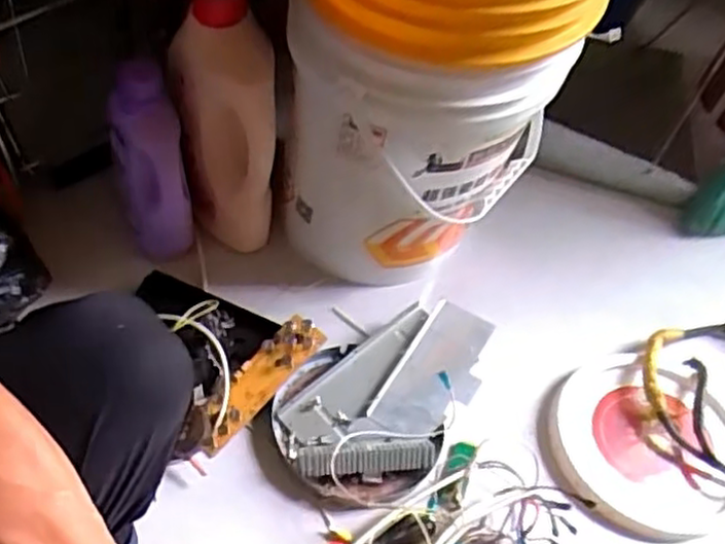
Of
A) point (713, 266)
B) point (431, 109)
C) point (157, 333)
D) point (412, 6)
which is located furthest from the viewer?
point (713, 266)

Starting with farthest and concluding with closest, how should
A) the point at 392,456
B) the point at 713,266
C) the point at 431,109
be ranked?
the point at 713,266
the point at 392,456
the point at 431,109

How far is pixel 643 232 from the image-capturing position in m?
1.162

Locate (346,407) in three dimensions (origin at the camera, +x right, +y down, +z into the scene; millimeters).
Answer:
(-25, 168, 896)

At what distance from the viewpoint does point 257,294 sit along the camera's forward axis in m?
1.015

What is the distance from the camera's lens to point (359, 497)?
2.759 ft

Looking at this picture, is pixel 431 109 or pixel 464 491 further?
pixel 464 491

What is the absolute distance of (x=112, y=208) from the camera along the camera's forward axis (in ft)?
3.270

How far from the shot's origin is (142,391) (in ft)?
1.357

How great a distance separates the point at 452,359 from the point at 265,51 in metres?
0.427

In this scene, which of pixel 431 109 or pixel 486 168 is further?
pixel 486 168

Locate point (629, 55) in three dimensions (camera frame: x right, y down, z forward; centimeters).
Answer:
(39.5, -33.0, 131.0)

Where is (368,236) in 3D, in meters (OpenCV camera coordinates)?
(0.000, -0.042, 0.950)

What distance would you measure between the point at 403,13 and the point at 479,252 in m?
0.424

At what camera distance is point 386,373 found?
0.921m

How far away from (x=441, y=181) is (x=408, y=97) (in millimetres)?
143

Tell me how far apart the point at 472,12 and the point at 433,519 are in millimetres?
532

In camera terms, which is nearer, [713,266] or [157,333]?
[157,333]

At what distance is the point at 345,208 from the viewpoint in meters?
0.927

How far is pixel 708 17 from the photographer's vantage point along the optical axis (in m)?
1.292

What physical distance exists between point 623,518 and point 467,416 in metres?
0.205

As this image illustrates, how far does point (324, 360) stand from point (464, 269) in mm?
235

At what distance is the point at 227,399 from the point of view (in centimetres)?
86.6
